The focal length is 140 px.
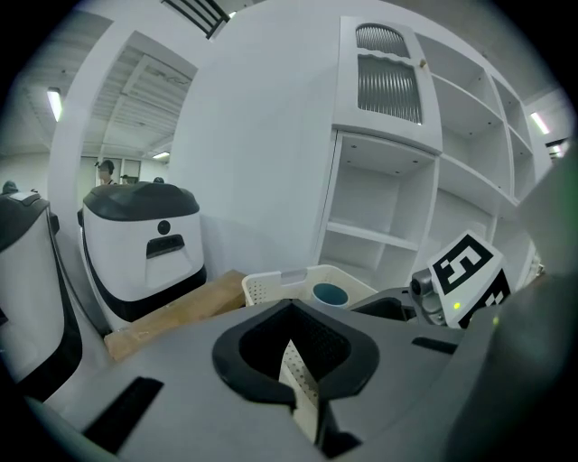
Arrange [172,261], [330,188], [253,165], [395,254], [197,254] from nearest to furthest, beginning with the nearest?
1. [330,188]
2. [395,254]
3. [172,261]
4. [197,254]
5. [253,165]

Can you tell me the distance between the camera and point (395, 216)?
17.73 inches

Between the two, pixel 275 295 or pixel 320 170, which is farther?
pixel 320 170

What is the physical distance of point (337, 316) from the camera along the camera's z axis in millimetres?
72

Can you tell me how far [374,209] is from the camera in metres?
0.495

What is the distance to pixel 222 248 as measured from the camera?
0.806m

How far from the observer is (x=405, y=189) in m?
0.384

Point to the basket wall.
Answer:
(296, 374)

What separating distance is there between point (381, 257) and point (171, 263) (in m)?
0.867

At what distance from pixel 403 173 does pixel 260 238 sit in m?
0.691

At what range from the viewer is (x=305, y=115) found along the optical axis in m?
0.521

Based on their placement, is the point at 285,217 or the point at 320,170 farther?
the point at 285,217

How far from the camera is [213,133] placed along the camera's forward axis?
27.59 inches

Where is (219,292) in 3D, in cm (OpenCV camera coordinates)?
(-27.7, 23.8, 47.9)

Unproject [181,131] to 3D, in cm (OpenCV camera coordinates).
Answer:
(-89.7, -85.0, 80.5)

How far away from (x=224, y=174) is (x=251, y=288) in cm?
70.9

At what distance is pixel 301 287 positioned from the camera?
0.327 meters

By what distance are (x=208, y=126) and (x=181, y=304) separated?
1047 mm
